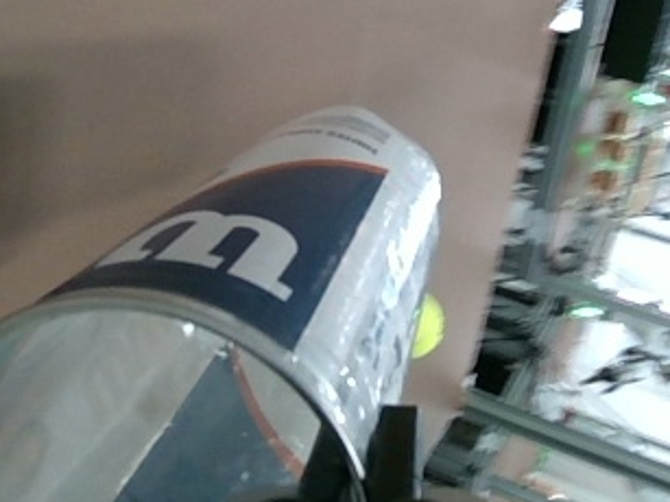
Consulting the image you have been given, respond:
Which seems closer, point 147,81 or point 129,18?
point 129,18

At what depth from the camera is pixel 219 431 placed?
216 mm

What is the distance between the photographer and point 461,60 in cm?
85.8

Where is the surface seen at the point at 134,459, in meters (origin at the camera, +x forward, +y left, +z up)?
(0.212, 0.047, -0.049)

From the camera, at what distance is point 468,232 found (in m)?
1.160

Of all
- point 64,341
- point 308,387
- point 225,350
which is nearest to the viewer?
point 308,387

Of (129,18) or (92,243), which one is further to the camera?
(92,243)

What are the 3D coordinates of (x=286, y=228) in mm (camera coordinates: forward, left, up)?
(184, 10, 5)

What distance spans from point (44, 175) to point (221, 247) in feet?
0.698

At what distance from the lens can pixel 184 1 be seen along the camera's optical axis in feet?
1.316

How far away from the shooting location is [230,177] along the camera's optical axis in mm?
211

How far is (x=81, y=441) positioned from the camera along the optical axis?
0.668 feet

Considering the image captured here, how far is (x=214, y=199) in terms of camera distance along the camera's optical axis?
0.638 ft

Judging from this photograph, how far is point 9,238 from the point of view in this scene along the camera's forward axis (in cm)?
35.4

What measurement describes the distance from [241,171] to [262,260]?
0.172 feet

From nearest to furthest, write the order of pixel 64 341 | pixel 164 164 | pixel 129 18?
pixel 64 341
pixel 129 18
pixel 164 164

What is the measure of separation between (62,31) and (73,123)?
4.2cm

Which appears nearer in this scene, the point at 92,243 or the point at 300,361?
the point at 300,361

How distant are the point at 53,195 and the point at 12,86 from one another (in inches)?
2.28

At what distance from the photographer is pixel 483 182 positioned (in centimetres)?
115.6

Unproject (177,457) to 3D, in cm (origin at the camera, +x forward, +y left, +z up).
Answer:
(21.3, 3.7, -4.9)

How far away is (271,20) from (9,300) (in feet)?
0.704

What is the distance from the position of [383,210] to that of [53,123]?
0.189m
